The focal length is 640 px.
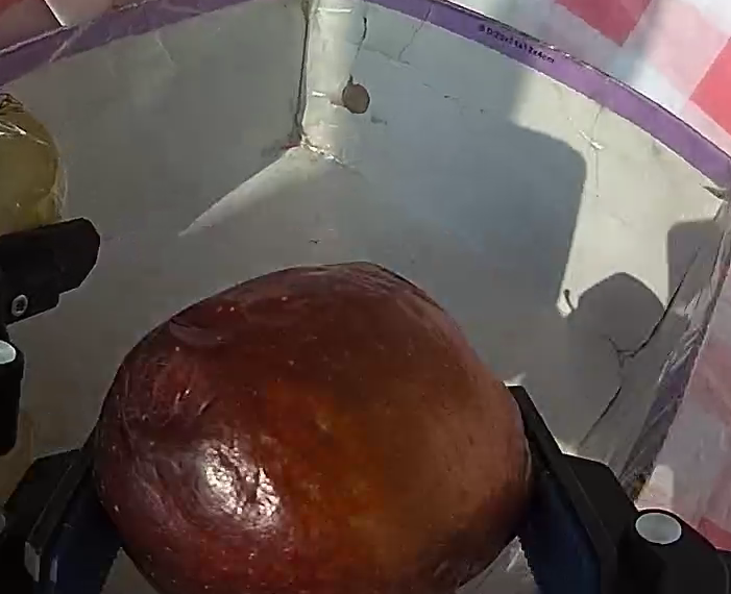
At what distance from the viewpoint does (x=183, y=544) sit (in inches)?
3.08

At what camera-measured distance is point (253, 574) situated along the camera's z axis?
3.02 inches

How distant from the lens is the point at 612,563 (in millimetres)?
75

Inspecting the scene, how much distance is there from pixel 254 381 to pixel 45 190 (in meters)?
0.099

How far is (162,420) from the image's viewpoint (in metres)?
0.080

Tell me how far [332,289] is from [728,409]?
277 mm

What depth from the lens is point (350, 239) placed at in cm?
33.7

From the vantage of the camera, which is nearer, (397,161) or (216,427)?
(216,427)

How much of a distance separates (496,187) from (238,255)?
13.5 centimetres

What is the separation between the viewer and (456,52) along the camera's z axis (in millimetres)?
296

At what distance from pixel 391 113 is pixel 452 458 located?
282 millimetres

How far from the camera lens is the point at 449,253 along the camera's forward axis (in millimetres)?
337

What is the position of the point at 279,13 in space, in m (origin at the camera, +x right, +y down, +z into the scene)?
(-0.044, -0.149, 0.313)

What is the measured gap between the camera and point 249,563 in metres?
0.076

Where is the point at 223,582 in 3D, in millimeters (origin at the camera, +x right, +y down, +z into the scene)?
(-18, 38, 78)

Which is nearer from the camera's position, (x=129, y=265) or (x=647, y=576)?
(x=647, y=576)

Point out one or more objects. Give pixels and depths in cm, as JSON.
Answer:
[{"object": "box", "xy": [579, 90], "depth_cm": 26.3}, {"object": "dark red apple", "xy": [313, 460], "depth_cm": 7.7}]

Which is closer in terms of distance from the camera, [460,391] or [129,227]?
[460,391]
